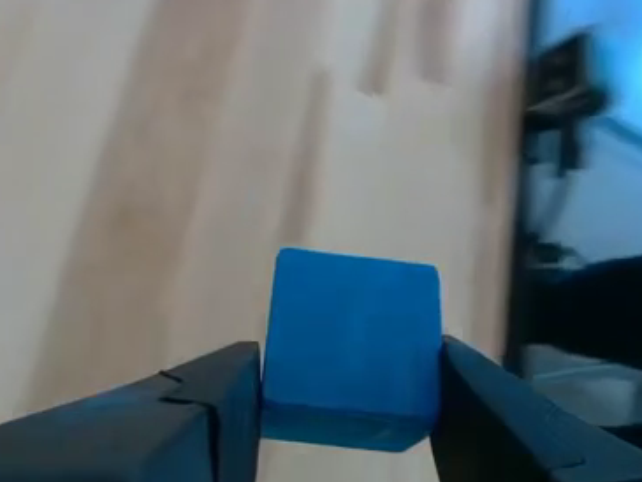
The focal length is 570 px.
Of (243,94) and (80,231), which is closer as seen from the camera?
(80,231)

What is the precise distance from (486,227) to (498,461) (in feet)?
0.941

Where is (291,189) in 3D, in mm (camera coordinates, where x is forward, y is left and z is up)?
(290, 16, 26)

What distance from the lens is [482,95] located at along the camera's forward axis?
37.4 centimetres

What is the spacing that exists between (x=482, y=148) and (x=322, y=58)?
11.5cm

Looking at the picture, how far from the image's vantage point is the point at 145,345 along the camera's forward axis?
0.236 m

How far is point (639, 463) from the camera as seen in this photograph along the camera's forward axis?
62 mm

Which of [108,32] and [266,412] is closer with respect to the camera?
[266,412]

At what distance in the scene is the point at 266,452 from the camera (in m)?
0.248

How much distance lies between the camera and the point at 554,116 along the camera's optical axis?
364 millimetres

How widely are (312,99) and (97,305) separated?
6.18 inches

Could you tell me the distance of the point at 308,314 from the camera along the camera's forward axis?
9.4cm

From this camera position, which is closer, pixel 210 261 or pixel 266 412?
pixel 266 412

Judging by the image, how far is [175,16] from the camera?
0.284 metres

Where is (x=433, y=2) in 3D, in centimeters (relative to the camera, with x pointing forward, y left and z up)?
(37.5, -7.1, 15.1)

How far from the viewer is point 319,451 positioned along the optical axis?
261mm

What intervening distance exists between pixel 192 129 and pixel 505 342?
209 mm
